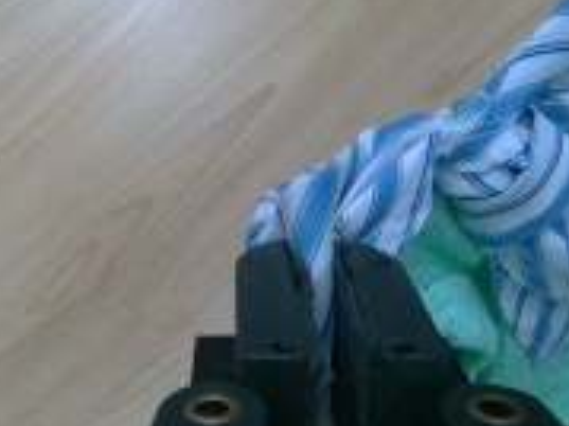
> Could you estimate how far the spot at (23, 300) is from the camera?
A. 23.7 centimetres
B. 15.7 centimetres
A
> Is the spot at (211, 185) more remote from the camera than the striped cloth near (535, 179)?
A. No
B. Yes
B
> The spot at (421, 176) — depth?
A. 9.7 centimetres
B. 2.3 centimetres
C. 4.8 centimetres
A
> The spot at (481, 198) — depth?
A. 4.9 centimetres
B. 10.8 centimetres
B
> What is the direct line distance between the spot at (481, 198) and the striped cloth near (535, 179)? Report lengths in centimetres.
1.2 centimetres.
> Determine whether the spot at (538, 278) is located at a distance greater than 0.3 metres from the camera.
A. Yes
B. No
B
